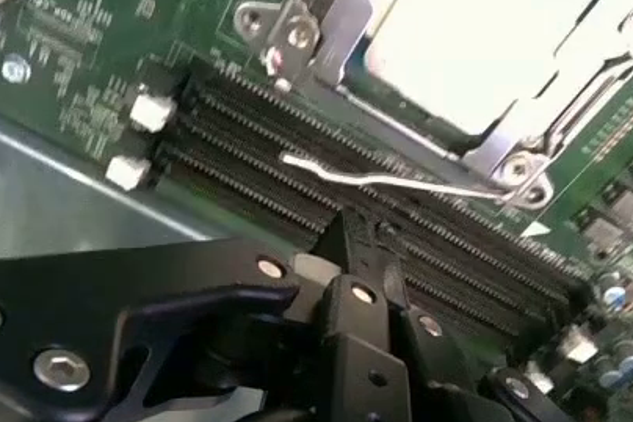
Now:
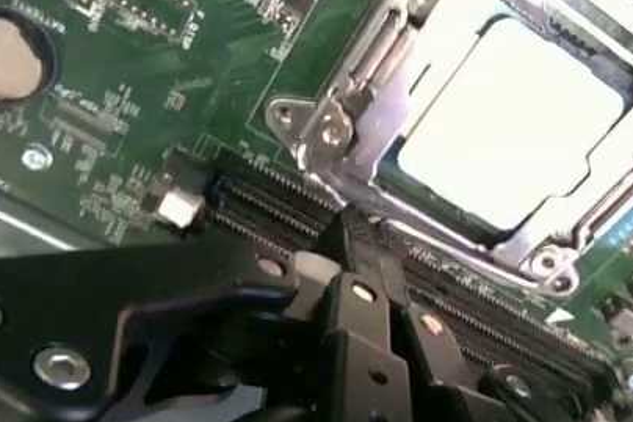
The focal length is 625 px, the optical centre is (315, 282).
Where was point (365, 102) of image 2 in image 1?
[330, 1]
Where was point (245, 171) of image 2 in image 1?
[216, 78]
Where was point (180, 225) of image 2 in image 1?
[153, 130]
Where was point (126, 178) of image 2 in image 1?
[103, 89]
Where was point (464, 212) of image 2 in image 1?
[433, 117]
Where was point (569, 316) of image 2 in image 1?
[545, 229]
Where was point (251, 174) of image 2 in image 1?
[223, 82]
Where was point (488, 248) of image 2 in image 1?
[458, 156]
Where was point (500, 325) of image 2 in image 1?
[475, 239]
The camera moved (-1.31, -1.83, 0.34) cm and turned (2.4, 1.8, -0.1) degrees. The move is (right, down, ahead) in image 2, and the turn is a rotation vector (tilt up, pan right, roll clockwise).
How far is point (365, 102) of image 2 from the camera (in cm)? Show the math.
In image 1: (330, 1)
Lens distortion: small
With the camera's turn undone = (330, 1) rotated by (-2.4, -1.8, 0.1) degrees = (311, 32)
Shift in y = 32 - 102 = -70 px
Pixels from centre = 32 - 282 = -250 px
Depth = (focal length × move down - pixels from centre × move ahead) / shift = (625 × (-1.83) - (-250) × 0.34) / (-70) = (-1143.75 - (-85)) / (-70) = -1058.75 / (-70) = 15.1 cm
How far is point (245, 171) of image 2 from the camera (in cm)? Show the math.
In image 1: (216, 78)
Lens distortion: small
With the camera's turn undone = (216, 78) rotated by (-2.4, -1.8, 0.1) degrees = (197, 105)
Shift in y = 105 - 171 = -66 px
Pixels from centre = 105 - 282 = -177 px
Depth = (focal length × move down - pixels from centre × move ahead) / shift = (625 × (-1.83) - (-177) × 0.34) / (-66) = (-1143.75 - (-60.18)) / (-66) = -1083.57 / (-66) = 16.4 cm
